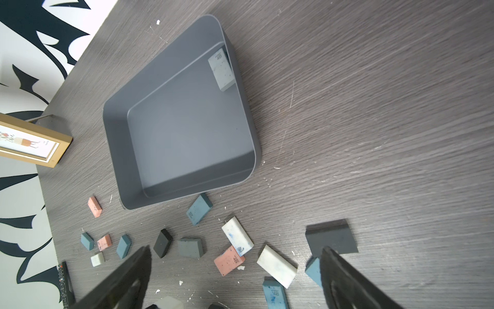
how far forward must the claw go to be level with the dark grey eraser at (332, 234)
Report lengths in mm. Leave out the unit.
69
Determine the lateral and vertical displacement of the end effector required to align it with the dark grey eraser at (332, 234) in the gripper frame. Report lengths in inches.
right 3.9 and down 2.6
